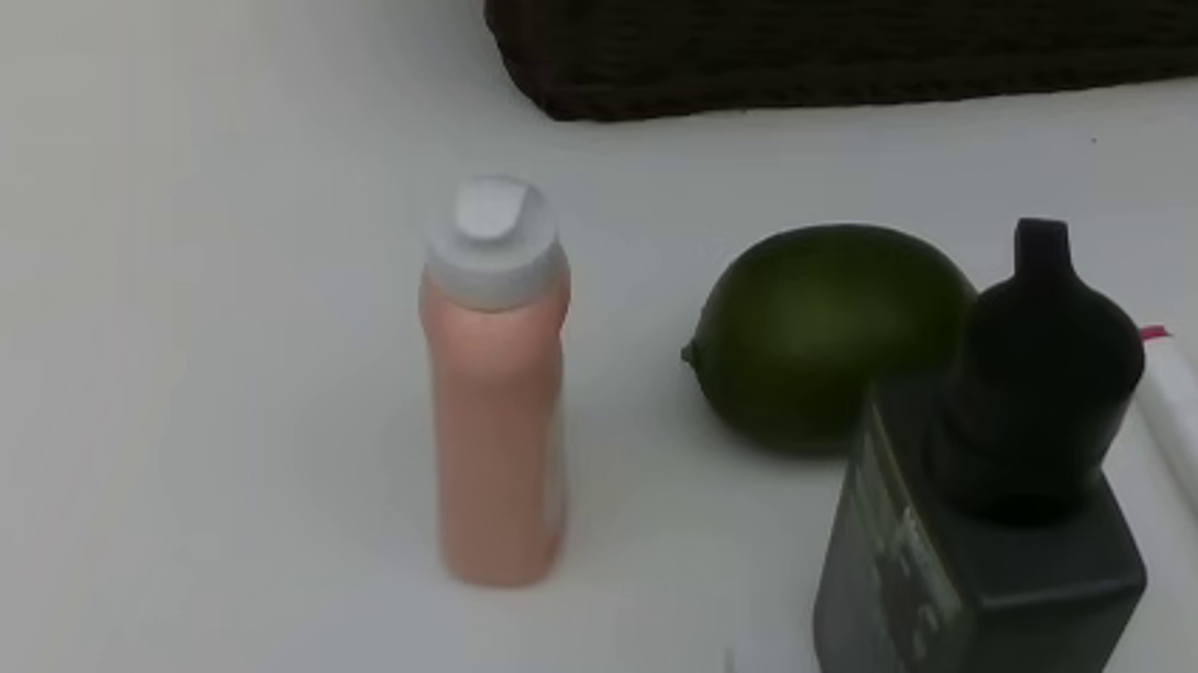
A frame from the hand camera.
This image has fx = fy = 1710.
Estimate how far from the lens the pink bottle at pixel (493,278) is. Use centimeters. Approximately 35.1 centimeters.
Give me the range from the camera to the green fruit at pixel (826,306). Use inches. Approximately 17.0 inches.
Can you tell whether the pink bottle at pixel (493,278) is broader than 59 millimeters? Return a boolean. False
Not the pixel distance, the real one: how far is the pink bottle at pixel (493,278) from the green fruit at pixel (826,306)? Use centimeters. Approximately 11.4 centimeters.
